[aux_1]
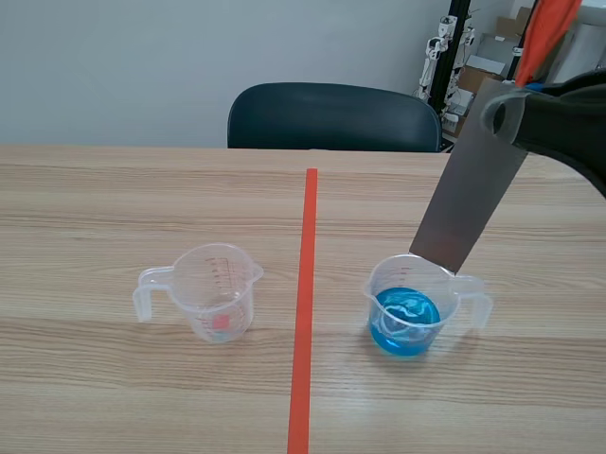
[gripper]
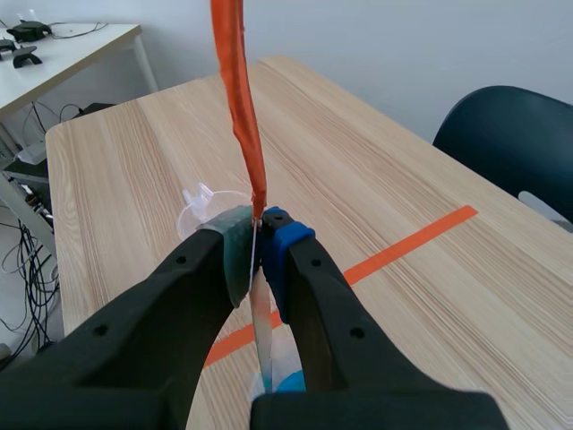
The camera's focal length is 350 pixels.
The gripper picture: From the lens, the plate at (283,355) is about 373 millimetres away.
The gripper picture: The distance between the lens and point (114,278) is 467 millimetres.
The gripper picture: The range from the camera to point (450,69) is 976 millimetres.
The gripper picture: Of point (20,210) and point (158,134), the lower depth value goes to point (158,134).
